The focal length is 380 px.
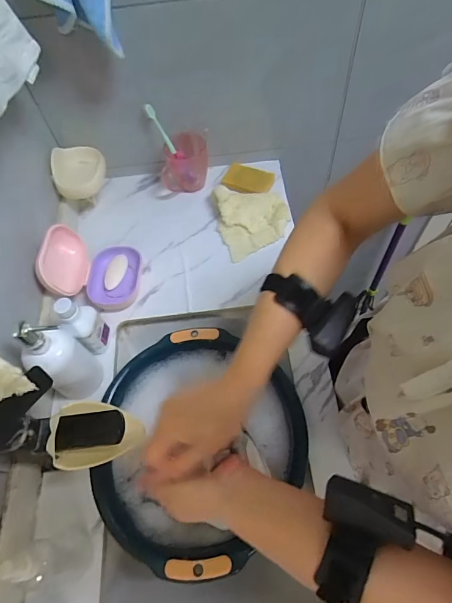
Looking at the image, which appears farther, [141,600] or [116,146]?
[116,146]

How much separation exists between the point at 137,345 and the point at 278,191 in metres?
0.44

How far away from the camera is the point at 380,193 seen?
0.36m

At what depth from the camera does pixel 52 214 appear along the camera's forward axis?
78.3 cm

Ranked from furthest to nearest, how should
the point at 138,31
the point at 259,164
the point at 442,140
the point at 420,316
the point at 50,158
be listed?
1. the point at 259,164
2. the point at 50,158
3. the point at 138,31
4. the point at 420,316
5. the point at 442,140

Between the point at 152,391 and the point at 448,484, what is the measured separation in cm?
47.4

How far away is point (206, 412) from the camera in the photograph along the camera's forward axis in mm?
364

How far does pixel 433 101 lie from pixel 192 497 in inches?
15.35

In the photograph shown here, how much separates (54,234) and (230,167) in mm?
414

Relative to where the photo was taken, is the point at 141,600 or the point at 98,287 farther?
the point at 98,287

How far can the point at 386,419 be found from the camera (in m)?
0.36

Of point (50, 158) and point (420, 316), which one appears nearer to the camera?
point (420, 316)

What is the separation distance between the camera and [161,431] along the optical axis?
37.3 centimetres

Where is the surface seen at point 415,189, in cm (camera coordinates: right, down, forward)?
(15.9, -9.4, 31.3)

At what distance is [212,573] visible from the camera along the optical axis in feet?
1.55

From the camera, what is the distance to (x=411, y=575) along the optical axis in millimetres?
297

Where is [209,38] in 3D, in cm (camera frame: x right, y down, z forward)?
(-3.2, -50.3, 72.1)

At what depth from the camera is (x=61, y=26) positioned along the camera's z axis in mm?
584

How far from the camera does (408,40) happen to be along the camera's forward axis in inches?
26.53

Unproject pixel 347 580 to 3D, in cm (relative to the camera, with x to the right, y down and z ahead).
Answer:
(9.4, 21.7, 29.5)

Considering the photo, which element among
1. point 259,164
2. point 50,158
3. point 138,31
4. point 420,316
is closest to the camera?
point 420,316

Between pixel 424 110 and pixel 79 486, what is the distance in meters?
0.64

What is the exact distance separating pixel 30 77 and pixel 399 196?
0.55 metres
